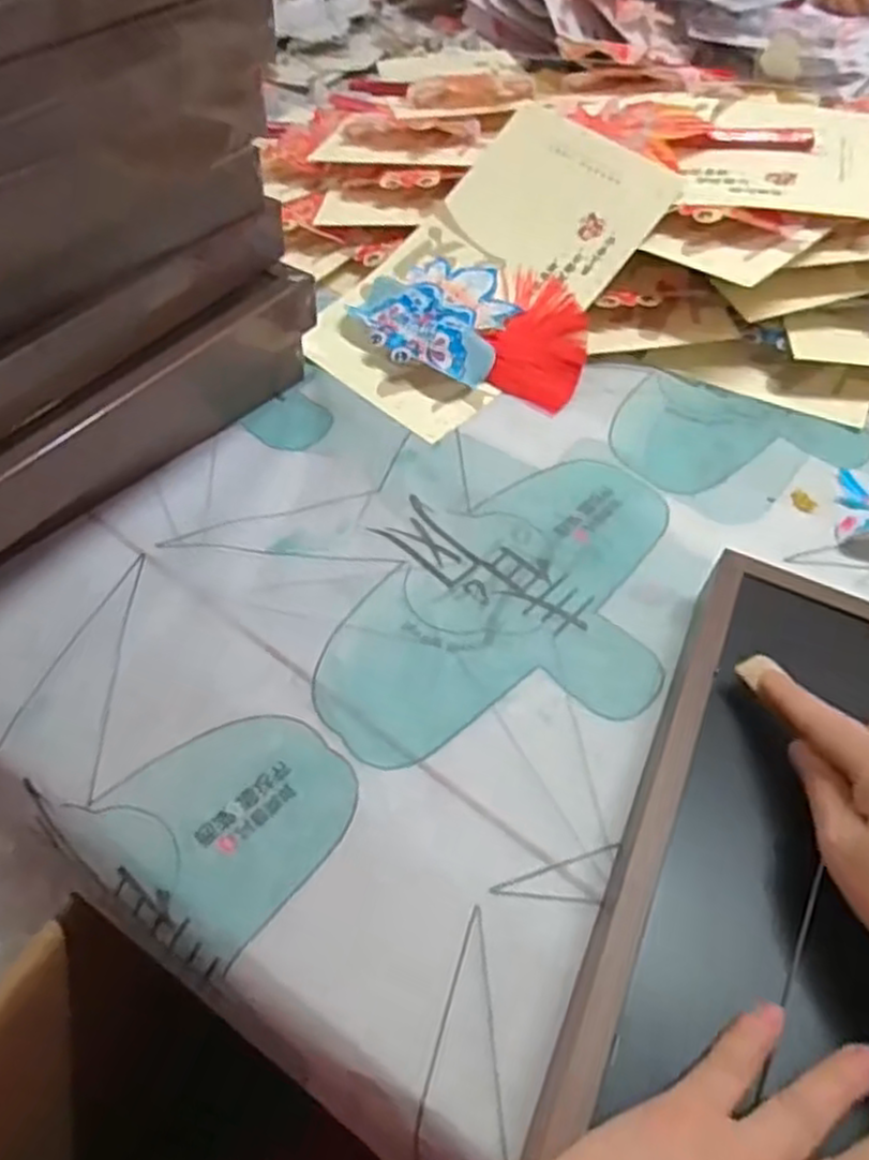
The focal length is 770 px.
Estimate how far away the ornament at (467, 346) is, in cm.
64.0
